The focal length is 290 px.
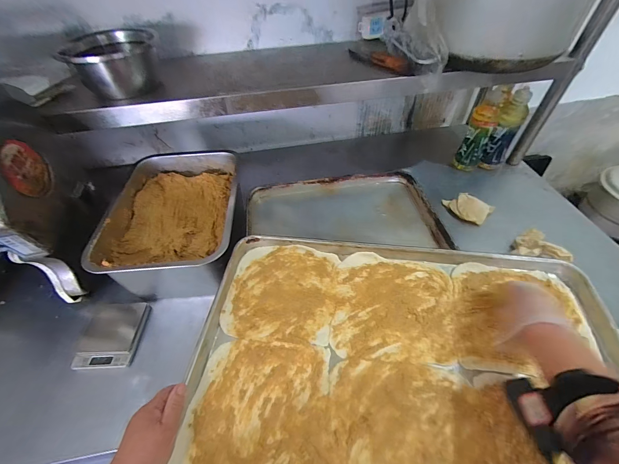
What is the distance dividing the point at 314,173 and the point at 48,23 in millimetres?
773

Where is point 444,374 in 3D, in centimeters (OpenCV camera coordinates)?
(18.9, 20.0, 40.4)

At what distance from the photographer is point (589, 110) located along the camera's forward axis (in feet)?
3.723

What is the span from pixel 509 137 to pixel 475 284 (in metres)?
0.547

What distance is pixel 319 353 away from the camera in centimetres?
43.0

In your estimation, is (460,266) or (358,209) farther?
(358,209)

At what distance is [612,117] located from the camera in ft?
3.848

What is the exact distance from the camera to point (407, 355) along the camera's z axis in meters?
0.421

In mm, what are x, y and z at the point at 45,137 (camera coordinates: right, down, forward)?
(-504, -181, 552)

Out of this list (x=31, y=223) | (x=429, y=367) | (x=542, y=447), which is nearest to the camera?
(x=542, y=447)

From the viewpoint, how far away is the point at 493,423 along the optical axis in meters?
0.364

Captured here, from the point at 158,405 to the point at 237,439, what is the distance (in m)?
0.107

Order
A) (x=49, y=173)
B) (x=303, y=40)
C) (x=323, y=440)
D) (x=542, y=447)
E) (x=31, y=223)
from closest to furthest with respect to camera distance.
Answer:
(x=542, y=447) < (x=323, y=440) < (x=31, y=223) < (x=49, y=173) < (x=303, y=40)

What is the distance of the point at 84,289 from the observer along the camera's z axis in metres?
0.593

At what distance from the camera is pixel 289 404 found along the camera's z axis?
1.276 ft

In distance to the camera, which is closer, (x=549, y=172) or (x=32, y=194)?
(x=32, y=194)

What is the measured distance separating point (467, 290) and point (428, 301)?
73 millimetres

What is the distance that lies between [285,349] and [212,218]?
0.367 m

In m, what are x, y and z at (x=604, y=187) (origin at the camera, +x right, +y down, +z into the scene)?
(1.178, -0.178, 1.150)

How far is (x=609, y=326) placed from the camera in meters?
0.427

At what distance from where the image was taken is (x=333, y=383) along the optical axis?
1.322 feet

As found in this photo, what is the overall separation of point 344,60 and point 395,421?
2.455 ft

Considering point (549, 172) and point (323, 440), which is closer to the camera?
point (323, 440)
